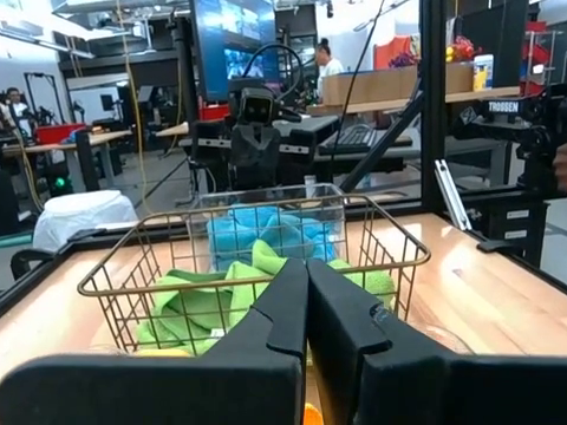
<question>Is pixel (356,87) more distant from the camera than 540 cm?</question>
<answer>nope</answer>
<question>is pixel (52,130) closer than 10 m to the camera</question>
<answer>yep</answer>
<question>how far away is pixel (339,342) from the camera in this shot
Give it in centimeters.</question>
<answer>About 7.1 cm.</answer>
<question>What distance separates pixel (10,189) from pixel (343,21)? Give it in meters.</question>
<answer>Just about 4.410 m.</answer>
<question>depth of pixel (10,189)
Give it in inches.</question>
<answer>Roughly 149.5 in from the viewpoint.</answer>
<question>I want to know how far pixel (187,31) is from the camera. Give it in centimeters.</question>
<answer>The depth is 123.2 cm.</answer>
